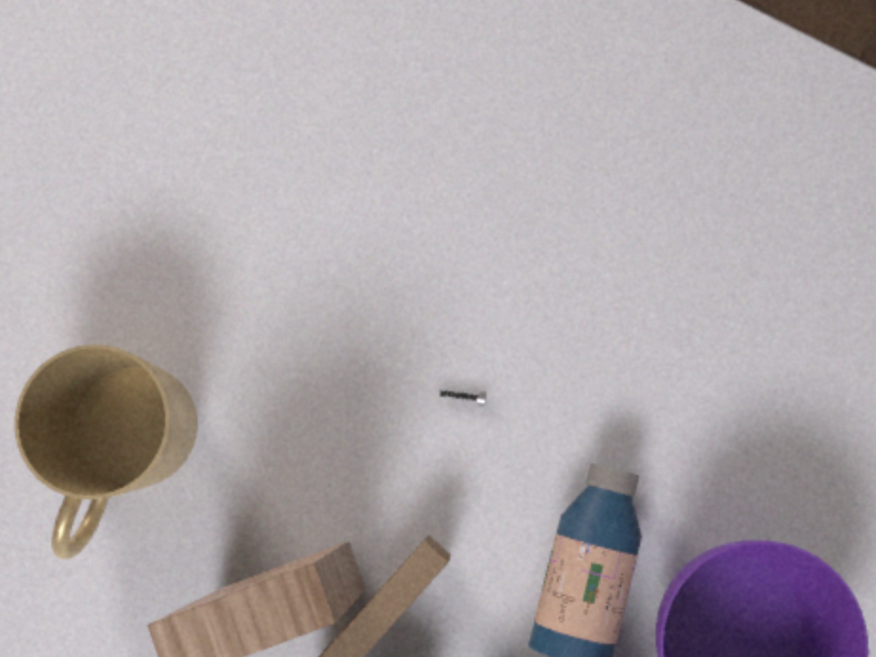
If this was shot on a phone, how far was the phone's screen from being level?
6 deg.
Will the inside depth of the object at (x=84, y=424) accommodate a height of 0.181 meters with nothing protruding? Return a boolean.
False
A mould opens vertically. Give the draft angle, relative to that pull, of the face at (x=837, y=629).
9 deg.
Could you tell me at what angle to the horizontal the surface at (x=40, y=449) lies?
88 deg.
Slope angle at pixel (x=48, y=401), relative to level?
87 deg.
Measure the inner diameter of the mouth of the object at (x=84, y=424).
0.081 meters.
